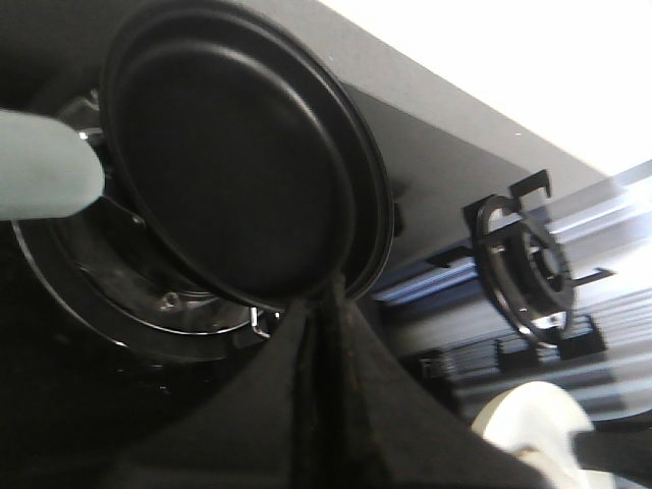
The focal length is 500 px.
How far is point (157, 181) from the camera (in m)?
0.223
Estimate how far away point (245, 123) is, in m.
0.284
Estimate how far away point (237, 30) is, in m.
0.276
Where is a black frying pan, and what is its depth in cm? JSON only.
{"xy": [250, 163], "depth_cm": 27.5}
